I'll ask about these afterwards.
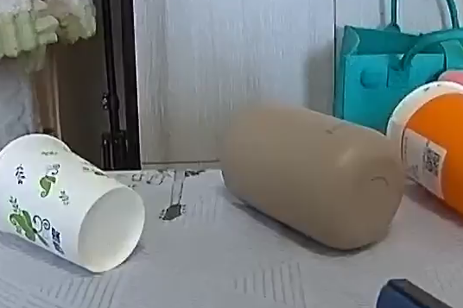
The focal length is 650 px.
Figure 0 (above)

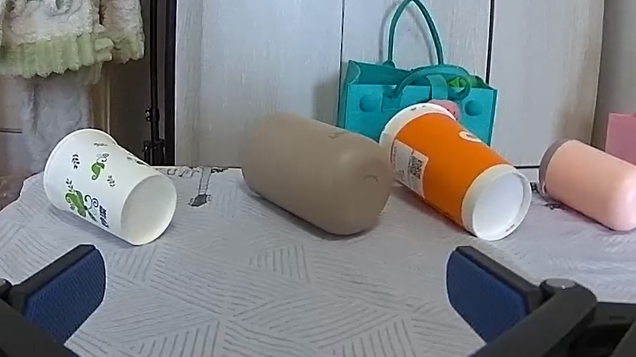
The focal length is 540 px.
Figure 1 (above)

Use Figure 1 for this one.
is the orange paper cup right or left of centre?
Right
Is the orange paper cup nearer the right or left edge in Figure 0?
Right
